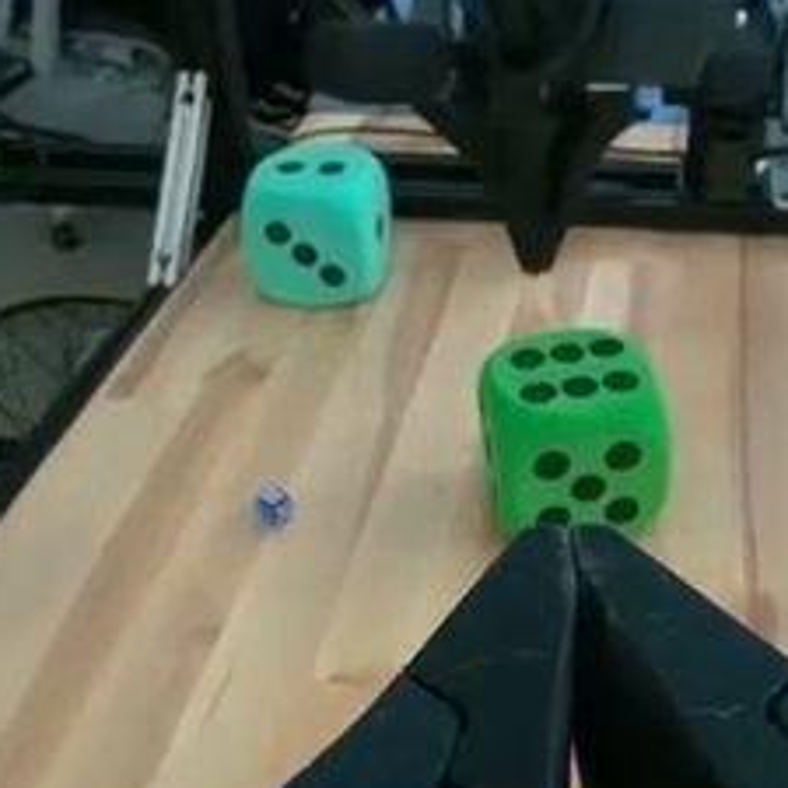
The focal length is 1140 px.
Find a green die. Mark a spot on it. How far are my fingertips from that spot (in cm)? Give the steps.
Where the fingertips would meet: pixel (588, 583), depth ~ 10.9 cm
Green die: pixel (572, 401), depth ~ 51.2 cm
Forward = object depth - fingertip depth = 51.2 - 10.9 = 40.3 cm
Right of the fingertips ~ 3.2 cm
Down from the fingertips ~ -1.3 cm
Straight-line distance = sqrt(forward**2 + right**2 + down**2) = sqrt(40.3**2 + 3.2**2 + (-1.3)**2) = 40.4 cm
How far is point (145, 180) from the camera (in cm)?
87.2
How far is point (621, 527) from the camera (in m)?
0.540
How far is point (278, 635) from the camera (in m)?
0.509
